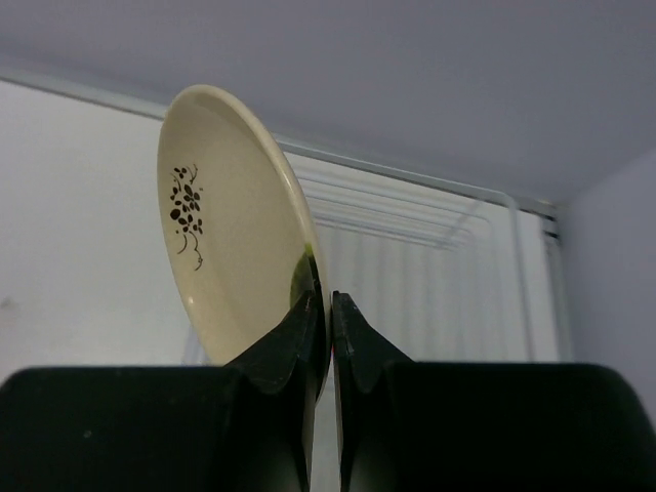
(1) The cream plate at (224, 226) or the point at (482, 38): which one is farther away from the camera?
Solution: point at (482, 38)
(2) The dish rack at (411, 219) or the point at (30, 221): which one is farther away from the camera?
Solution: dish rack at (411, 219)
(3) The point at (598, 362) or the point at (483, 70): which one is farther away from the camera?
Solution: point at (598, 362)
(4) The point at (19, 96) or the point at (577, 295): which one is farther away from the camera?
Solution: point at (577, 295)
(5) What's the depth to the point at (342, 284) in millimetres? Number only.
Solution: 474
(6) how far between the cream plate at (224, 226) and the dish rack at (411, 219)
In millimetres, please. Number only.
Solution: 367
